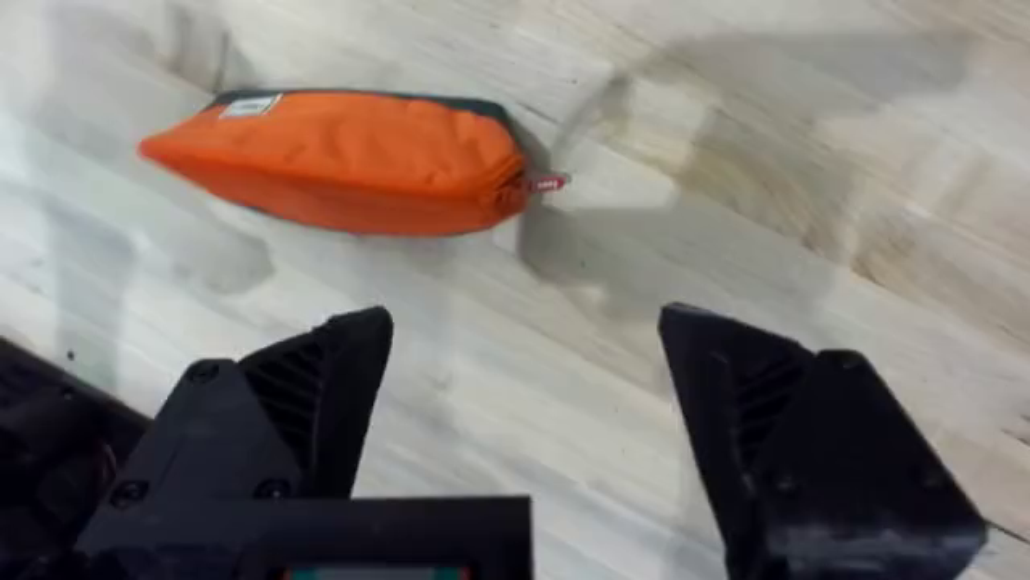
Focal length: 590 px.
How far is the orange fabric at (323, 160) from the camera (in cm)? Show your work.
True span ~ 21.9 cm
Opposite edges: (140, 148), (522, 173)
Span in pixels = sqrt((522 - 140)**2 + (173 - 148)**2) = 383 px
Distance from the camera = focal length * true span / span in pixels = 590 * 21.9 / 383 = 33.7 cm
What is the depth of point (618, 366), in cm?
40.9
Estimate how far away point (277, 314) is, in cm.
45.3
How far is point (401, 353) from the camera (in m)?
0.44
